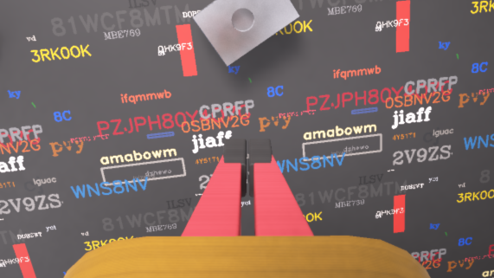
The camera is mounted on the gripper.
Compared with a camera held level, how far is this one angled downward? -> 68 degrees
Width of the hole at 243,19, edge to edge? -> 19 mm
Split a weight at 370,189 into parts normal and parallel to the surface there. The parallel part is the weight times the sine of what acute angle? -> 0 degrees
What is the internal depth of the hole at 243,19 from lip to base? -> 9 mm
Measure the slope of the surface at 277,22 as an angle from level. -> 0 degrees
